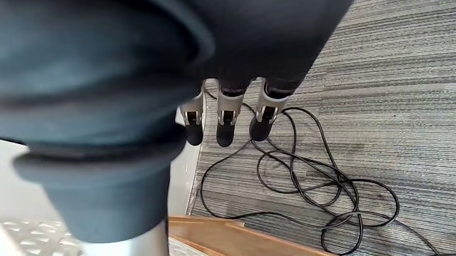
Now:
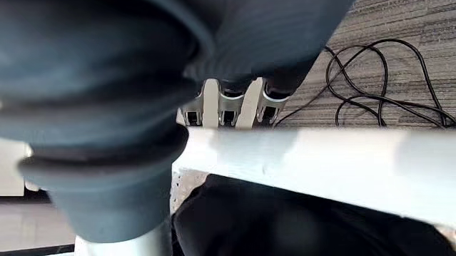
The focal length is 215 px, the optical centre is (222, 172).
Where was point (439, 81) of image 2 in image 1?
[334, 145]
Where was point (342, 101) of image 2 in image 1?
[262, 154]
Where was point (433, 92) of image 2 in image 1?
[330, 153]
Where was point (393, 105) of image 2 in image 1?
[301, 161]
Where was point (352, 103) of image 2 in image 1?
[270, 156]
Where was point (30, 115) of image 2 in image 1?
on the gripper
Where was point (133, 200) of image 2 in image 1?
on the gripper
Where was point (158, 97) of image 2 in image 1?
on the gripper
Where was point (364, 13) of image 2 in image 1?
hidden
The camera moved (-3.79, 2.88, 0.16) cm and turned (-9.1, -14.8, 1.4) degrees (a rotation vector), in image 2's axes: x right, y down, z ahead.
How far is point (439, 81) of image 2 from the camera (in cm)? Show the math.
Match in image 1: (334, 145)
Lens distortion: too large to triangulate
Estimated depth ≈ 40.1 cm
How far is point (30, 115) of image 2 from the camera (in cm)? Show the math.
Match in image 1: it moves with the camera, so can't triangulate
Estimated depth ≈ 4.0 cm
